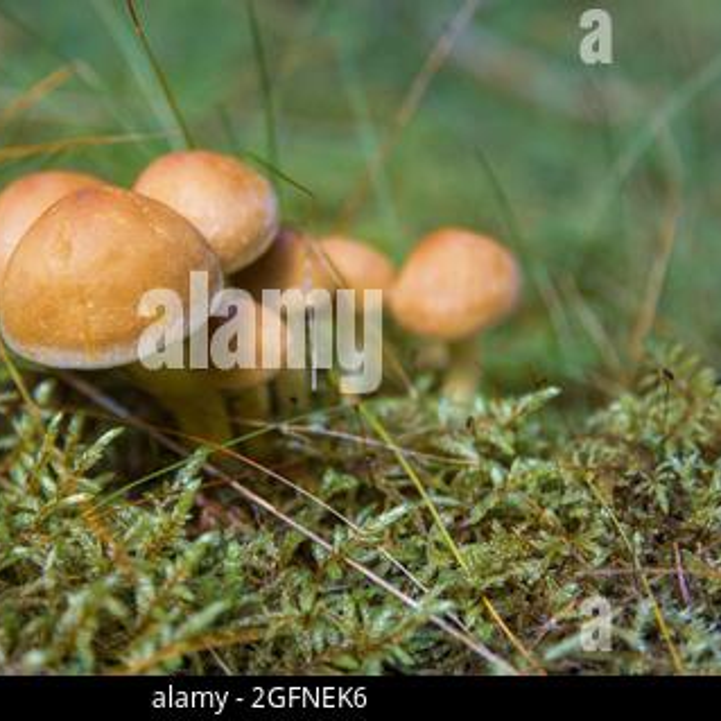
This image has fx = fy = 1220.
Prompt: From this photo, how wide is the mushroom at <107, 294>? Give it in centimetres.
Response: 3.5 centimetres

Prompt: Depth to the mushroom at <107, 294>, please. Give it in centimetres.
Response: 20.4 centimetres

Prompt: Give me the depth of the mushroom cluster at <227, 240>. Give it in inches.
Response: 9.0 inches

